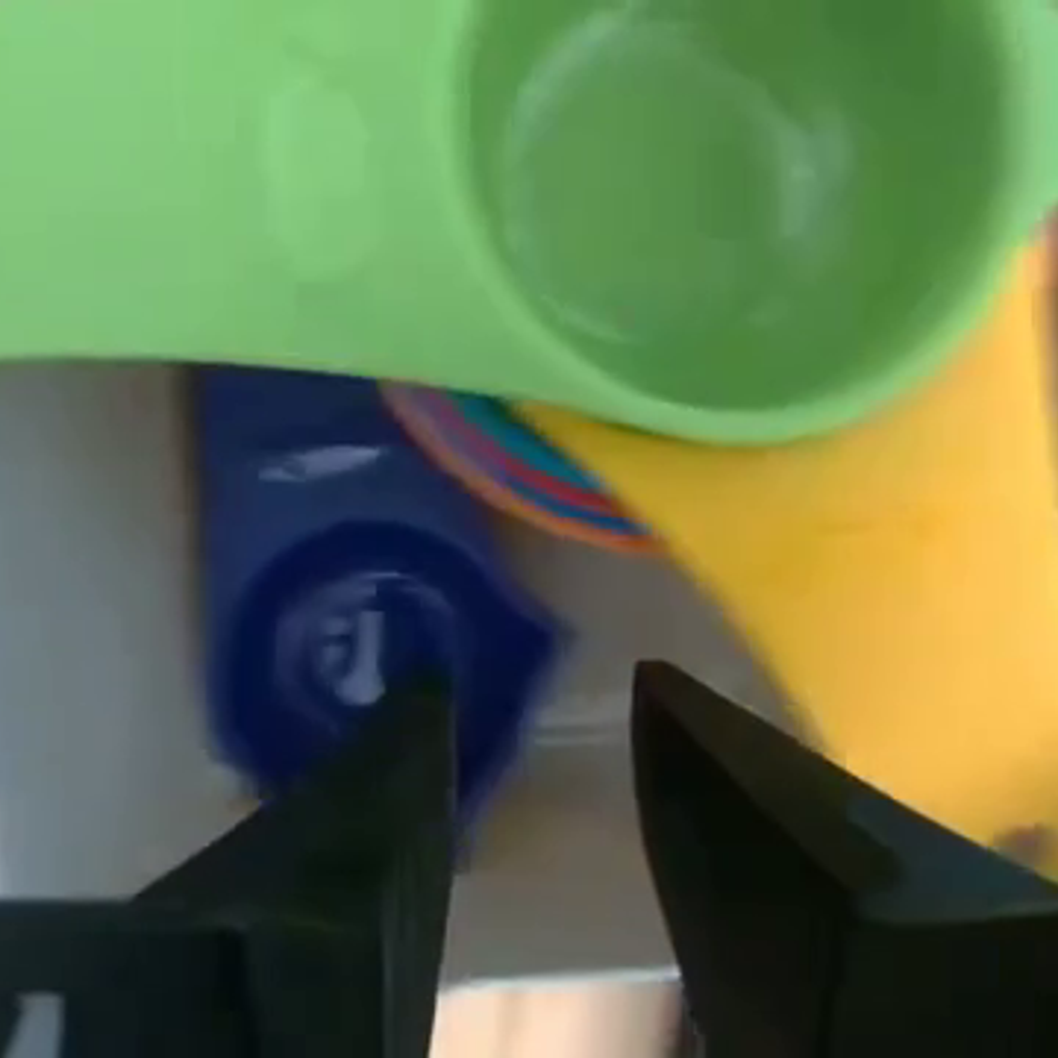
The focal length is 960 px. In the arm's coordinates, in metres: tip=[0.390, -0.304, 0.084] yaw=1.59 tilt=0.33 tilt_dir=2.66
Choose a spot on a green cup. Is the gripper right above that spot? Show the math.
Green cup: pixel (736, 192)
Where the gripper would land: (445, 591)
Offset right in the image ≈ 0.024 m
Offset up in the image ≈ 0.060 m
Image right, in the arm's axes = (cos(yaw), sin(yaw)) = (cos(1.59), sin(1.59)) = (-0.019, 1.000)
Image up, in the arm's axes = (-sin(yaw), cos(yaw)) = (-1.000, -0.019)
Move = offset right * image right + offset up * image up = 0.024 * (-0.019, 1.000) + 0.060 * (-1.000, -0.019) = (-0.060, 0.023) m
Target = tip + move = (0.390, -0.304) + (-0.060, 0.023) = (0.330, -0.281) m
Length of the move = sqrt((-0.060)^2 + 0.023^2) = 0.064 m
Lined up (within 0.02 m)? 0.064 >= 0.02, so no
